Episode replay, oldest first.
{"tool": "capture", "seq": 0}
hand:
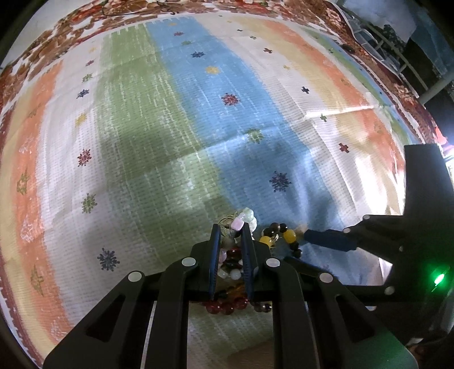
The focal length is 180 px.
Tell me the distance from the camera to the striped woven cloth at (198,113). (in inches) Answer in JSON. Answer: {"value_in": 7.2}
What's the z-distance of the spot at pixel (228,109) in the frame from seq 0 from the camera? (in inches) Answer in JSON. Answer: {"value_in": 7.6}
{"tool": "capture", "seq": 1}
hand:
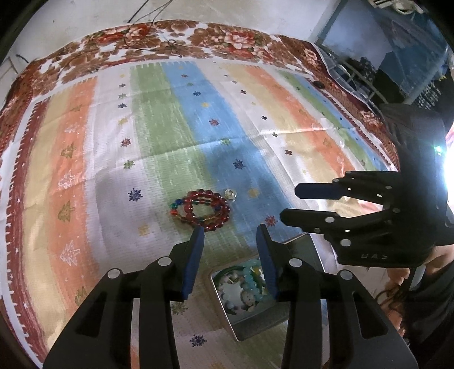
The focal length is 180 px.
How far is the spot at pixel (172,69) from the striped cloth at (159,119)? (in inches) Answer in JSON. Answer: {"value_in": 10.3}
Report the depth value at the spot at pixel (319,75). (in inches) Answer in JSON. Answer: {"value_in": 33.4}
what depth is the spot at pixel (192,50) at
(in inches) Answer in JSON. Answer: {"value_in": 21.8}
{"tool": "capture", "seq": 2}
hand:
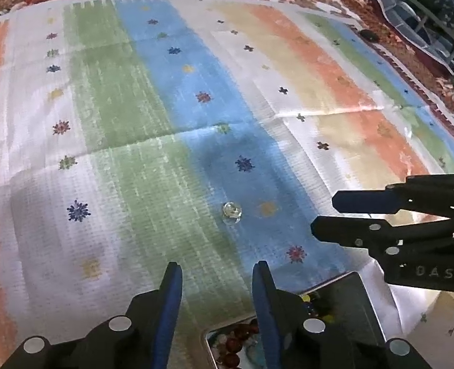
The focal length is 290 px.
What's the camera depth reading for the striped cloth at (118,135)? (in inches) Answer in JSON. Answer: {"value_in": 12.2}
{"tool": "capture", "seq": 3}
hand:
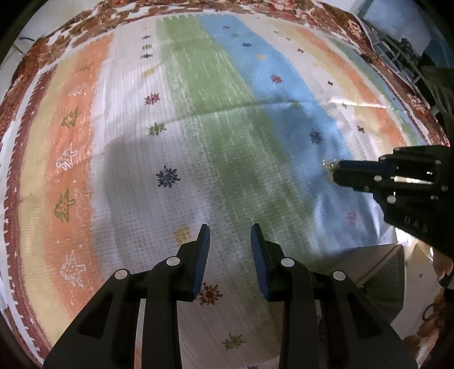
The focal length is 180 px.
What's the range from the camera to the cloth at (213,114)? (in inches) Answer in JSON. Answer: {"value_in": 7.6}
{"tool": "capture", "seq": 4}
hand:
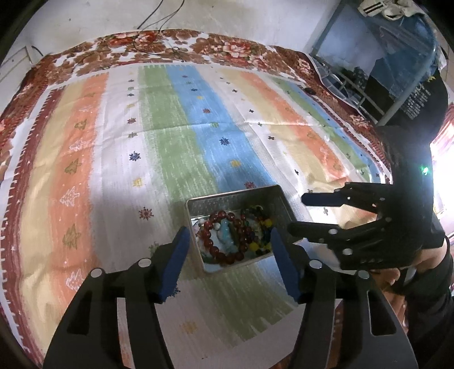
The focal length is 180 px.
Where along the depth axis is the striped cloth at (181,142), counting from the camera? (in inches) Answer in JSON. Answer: {"value_in": 13.4}
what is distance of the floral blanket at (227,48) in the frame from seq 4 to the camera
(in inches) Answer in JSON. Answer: {"value_in": 29.6}
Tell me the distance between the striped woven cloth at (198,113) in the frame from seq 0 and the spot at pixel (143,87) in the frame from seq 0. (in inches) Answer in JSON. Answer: {"value_in": 3.7}
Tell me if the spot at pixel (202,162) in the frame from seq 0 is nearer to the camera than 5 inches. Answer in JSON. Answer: {"value": false}
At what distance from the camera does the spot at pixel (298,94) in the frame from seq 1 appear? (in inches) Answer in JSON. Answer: {"value_in": 23.2}
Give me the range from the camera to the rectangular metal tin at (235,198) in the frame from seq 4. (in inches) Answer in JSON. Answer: {"value_in": 9.5}
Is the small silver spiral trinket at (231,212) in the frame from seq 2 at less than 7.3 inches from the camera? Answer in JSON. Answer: {"value": false}
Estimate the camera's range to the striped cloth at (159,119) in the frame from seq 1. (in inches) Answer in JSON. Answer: {"value_in": 12.8}
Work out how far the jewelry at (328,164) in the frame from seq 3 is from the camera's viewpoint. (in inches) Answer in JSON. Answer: {"value_in": 5.9}
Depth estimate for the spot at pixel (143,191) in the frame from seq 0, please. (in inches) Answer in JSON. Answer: {"value_in": 5.9}
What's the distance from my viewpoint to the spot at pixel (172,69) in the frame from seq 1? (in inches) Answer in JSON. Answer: {"value_in": 17.3}
